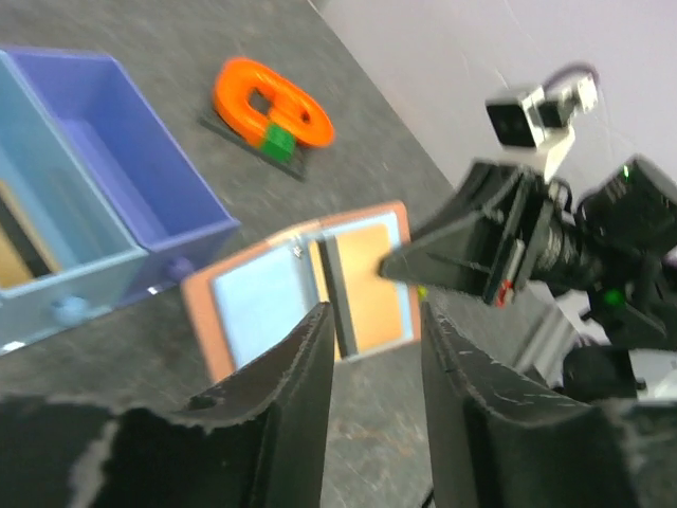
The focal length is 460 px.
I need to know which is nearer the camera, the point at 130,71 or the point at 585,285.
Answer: The point at 585,285.
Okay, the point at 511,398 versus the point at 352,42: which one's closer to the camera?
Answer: The point at 511,398.
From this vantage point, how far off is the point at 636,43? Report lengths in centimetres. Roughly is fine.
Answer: About 59 centimetres.
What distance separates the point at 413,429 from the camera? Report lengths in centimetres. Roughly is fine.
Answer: About 43 centimetres.
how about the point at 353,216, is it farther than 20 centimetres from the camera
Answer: Yes.
